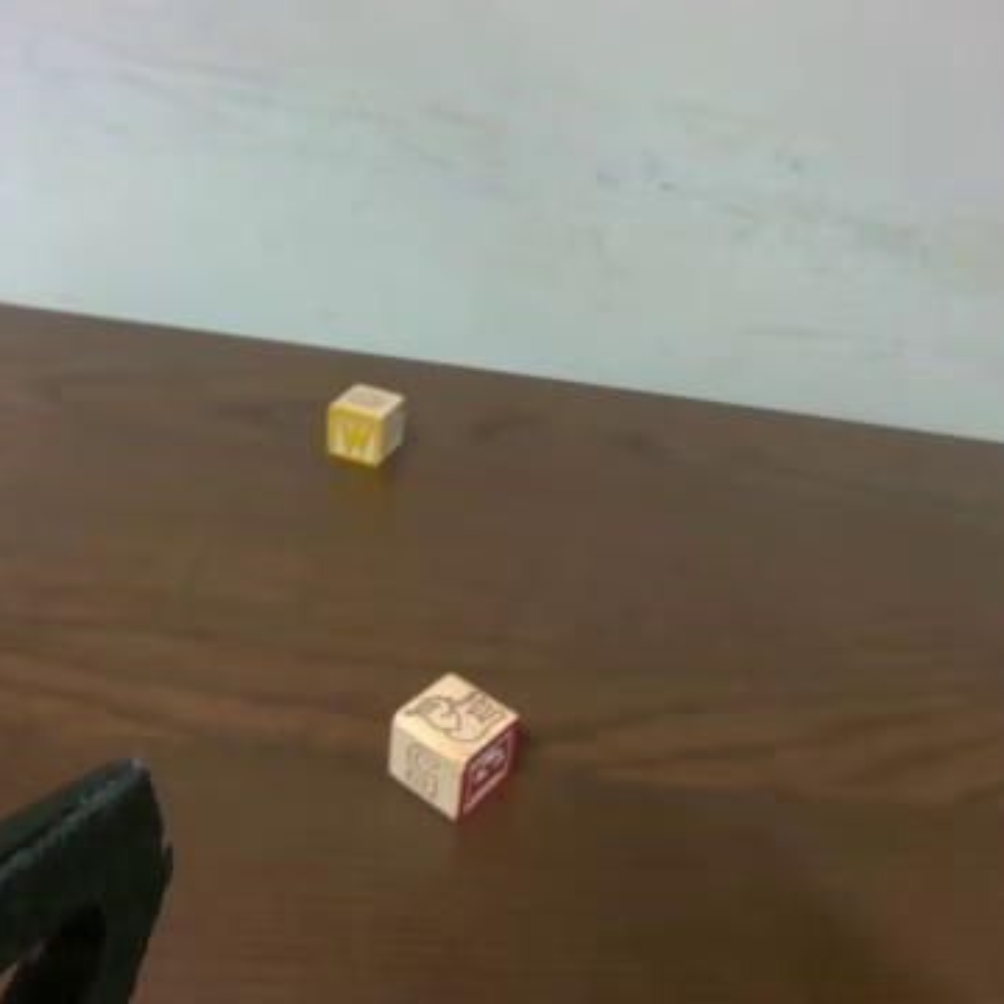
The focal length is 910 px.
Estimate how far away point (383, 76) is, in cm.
55.0
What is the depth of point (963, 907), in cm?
30.3
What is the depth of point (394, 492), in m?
0.463
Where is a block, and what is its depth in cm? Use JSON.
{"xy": [450, 762], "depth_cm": 28.2}
